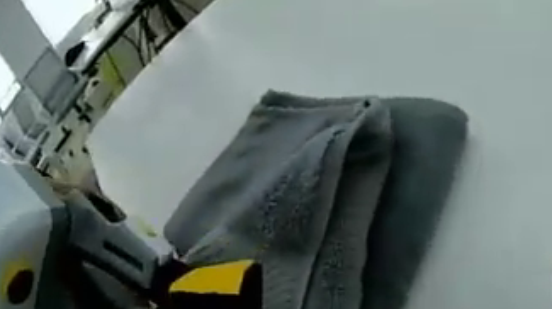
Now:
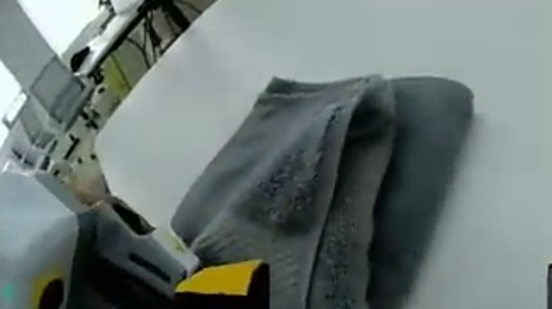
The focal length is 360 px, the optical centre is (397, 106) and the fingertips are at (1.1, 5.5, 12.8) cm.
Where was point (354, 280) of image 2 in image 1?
[347, 302]
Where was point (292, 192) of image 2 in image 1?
[289, 213]
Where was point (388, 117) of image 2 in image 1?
[385, 140]
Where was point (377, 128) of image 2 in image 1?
[376, 152]
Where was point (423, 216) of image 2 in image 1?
[417, 237]
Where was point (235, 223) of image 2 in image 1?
[229, 238]
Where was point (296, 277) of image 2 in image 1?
[291, 295]
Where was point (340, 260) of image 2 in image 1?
[335, 282]
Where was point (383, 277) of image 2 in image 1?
[375, 298]
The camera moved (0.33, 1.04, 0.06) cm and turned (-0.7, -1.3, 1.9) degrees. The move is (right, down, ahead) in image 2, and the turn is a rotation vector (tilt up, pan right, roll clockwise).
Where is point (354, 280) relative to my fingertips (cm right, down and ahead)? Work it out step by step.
Same point in image 1: (347, 302)
Lens distortion: too large to triangulate
Estimated depth ≈ 15.5 cm
Right of the camera ≈ -2.1 cm
Down from the camera ≈ 8.3 cm
Offset = (right, down, depth) - fingertips = (-2.1, 8.3, 15.5) - (1.1, 5.5, 12.8) = (-3.2, 2.8, 2.7) cm
Between the fingers? no
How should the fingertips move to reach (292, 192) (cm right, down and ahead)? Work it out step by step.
Same point in image 1: (289, 213)
Lens distortion: too large to triangulate
Estimated depth ≈ 16.7 cm
Right of the camera ≈ -5.1 cm
Down from the camera ≈ 4.2 cm
Offset = (right, down, depth) - fingertips = (-5.1, 4.2, 16.7) - (1.1, 5.5, 12.8) = (-6.2, -1.3, 3.9) cm
Between the fingers? no
